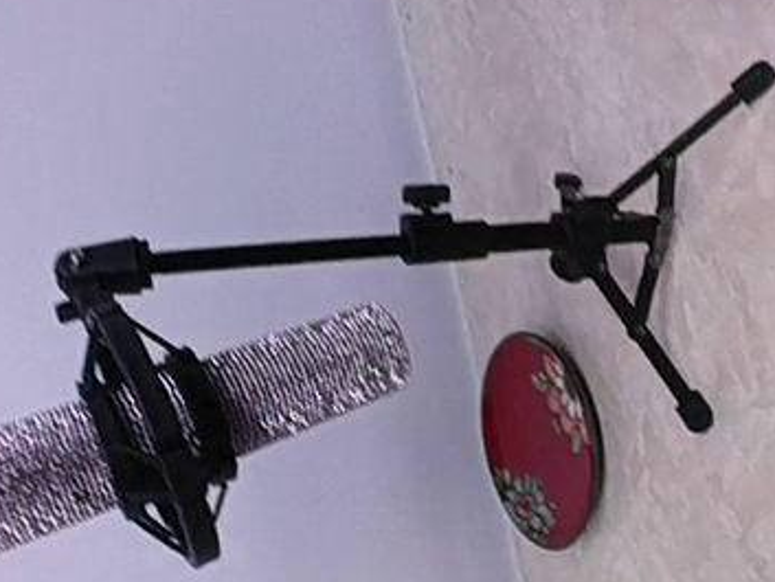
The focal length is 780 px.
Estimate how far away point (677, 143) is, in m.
0.350
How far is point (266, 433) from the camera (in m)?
0.268
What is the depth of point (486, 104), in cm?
61.0
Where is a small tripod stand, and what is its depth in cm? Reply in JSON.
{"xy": [589, 227], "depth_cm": 37.3}
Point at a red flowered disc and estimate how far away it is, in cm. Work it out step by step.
Pixel: (541, 413)
Edge pixels: (521, 335), (563, 546)
Size in pixels = sqrt((563 - 521)^2 + (546 - 335)^2) = 215 px
Actual size: about 15.4 cm
Distance from the camera = focal length * actual size / size in pixels = 780 * 15.4 / 215 = 55.9 cm
